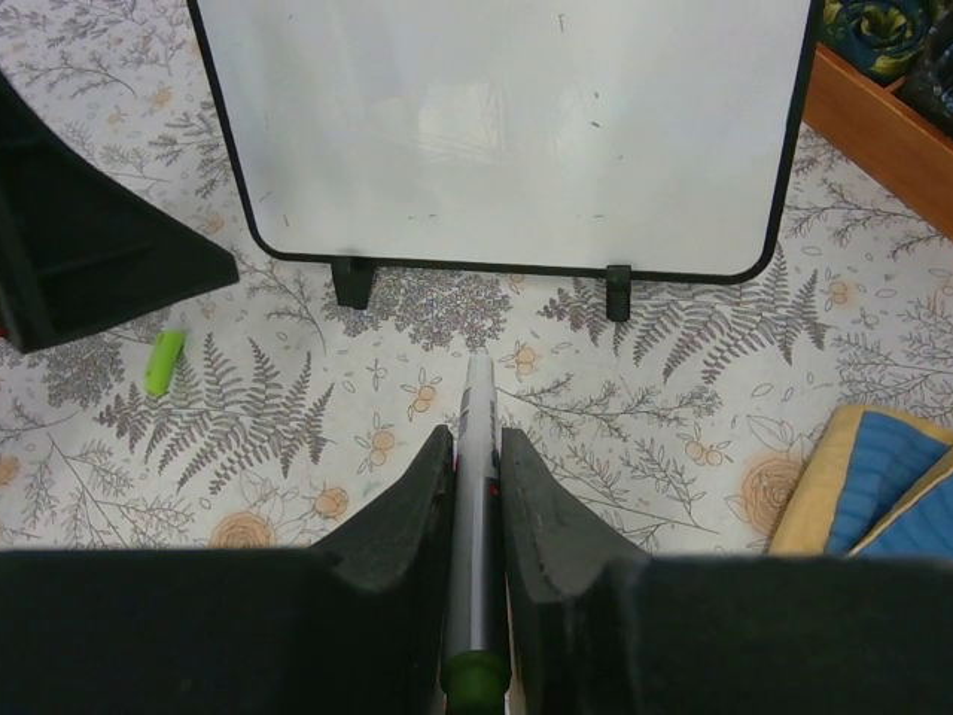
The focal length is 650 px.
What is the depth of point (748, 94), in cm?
28.6
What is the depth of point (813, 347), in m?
0.347
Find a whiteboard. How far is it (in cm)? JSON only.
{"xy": [504, 134], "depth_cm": 32.2}
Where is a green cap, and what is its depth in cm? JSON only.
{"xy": [164, 362], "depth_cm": 40.2}
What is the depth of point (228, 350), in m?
0.406
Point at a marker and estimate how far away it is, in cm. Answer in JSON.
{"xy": [475, 393], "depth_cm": 17.0}
